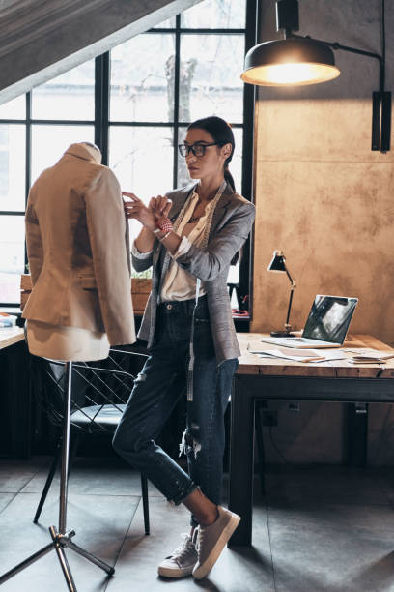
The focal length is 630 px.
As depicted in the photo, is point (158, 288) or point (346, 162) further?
point (346, 162)

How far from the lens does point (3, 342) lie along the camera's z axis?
2.98 m

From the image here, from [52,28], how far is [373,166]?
209 centimetres

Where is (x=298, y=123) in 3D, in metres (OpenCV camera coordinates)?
(0.62, -1.05, 3.82)

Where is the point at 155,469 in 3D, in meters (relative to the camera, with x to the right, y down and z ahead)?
(-0.16, 0.67, 2.41)

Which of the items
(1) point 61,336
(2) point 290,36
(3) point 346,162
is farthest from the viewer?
(3) point 346,162

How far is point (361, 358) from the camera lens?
2.84 meters

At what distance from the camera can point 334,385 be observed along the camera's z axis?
270cm

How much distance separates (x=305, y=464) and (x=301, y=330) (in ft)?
2.74

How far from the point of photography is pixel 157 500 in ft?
10.8

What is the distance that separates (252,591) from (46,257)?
4.76ft

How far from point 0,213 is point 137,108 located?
1.15m

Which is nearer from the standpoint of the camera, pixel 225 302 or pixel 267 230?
pixel 225 302

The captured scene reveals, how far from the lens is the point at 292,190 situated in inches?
151

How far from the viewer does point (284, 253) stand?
3.85 meters

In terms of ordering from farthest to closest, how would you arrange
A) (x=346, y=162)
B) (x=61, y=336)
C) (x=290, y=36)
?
(x=346, y=162)
(x=290, y=36)
(x=61, y=336)

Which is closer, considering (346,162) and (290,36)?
(290,36)

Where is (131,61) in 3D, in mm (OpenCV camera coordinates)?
(-423, -1520, 4066)

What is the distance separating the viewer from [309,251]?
384 centimetres

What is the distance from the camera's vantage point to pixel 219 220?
2430 mm

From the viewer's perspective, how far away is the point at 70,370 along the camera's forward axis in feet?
7.66

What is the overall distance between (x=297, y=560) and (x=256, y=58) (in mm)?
2223

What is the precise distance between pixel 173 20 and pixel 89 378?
2345 millimetres
